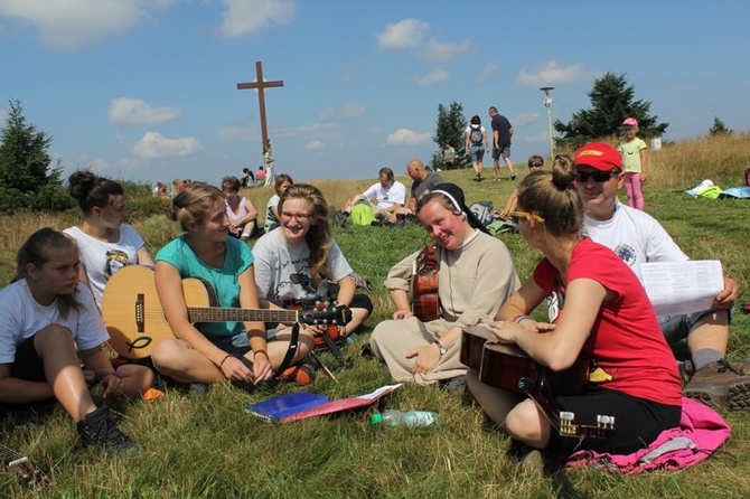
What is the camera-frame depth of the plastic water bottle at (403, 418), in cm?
332.8
